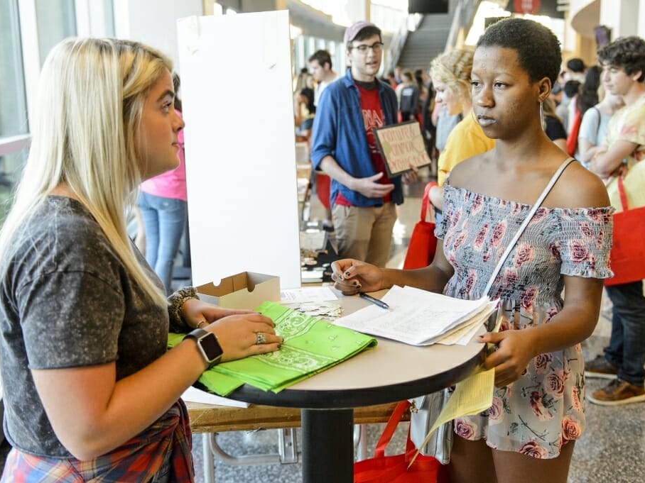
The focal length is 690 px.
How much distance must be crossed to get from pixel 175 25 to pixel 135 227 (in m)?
3.82

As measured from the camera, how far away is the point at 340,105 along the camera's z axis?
3.72 meters

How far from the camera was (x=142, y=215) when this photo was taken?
477 cm

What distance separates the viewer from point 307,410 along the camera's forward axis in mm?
1443

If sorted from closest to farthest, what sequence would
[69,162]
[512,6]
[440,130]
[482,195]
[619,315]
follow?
1. [69,162]
2. [482,195]
3. [619,315]
4. [440,130]
5. [512,6]

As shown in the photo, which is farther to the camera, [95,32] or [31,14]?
[95,32]

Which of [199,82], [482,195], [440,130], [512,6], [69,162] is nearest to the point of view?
[69,162]

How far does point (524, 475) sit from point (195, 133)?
142cm

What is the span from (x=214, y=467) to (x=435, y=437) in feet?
3.73

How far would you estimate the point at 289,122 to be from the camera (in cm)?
225

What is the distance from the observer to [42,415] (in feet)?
3.62

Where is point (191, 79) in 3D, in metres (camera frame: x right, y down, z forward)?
(-0.42, -0.52, 2.24)

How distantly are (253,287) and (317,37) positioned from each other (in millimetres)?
19347

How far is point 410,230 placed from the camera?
24.7ft

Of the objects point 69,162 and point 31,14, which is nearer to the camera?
point 69,162

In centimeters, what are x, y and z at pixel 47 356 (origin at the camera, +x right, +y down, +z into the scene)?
(-39, 16, 99)

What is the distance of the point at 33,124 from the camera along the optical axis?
3.82ft

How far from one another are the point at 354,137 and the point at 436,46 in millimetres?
19598

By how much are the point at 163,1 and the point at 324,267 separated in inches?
54.1

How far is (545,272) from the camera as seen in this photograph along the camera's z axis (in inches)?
61.7

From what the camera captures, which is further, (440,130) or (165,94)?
(440,130)

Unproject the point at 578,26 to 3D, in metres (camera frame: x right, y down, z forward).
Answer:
(6.51, -5.47, 17.72)

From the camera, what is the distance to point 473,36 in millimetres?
22139
